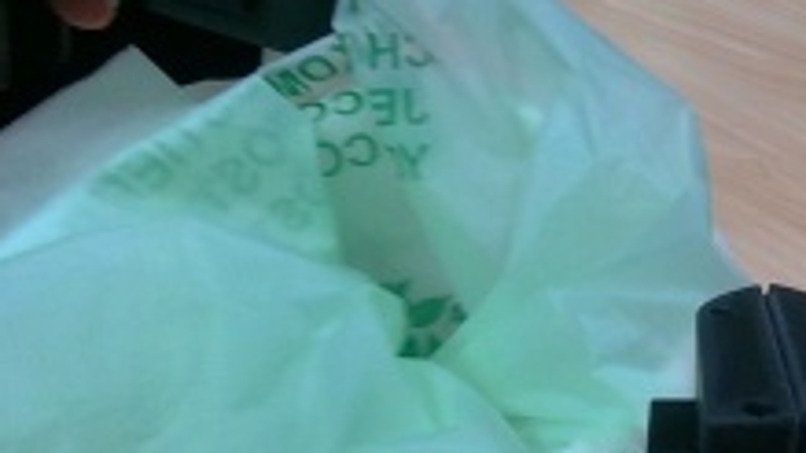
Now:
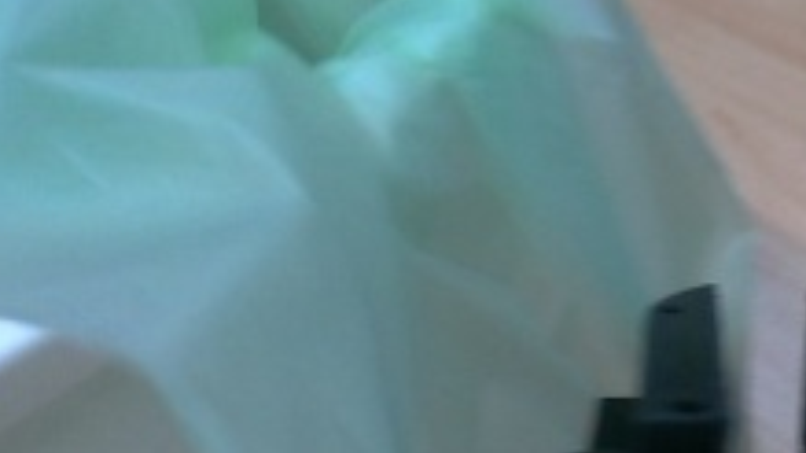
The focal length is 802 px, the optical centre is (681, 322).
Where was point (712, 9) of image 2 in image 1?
[787, 210]
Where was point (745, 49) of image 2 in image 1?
out of view
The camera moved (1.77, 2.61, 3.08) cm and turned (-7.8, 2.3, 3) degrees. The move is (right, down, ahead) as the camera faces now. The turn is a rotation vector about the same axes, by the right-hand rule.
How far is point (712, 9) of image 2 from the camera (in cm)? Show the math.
Match in image 1: (787, 210)
Lens distortion: small
Corrected for the turn = (787, 210) rotated by (7.8, -2.3, -3) degrees = (748, 92)
Shift in y = 92 − 9 = 83 px
Pixels from centre = 92 − 322 = -230 px
Depth = (focal length × move down − pixels from centre × move ahead) ÷ shift = (802 × 2.61 − (-230) × 3.08) ÷ 83 = (2093.22 − (-708.4)) ÷ 83 = 2801.62 ÷ 83 = 33.8 cm
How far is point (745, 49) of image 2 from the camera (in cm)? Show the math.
Match in image 1: out of view, so can't triangulate
Estimated depth ≈ 31.6 cm
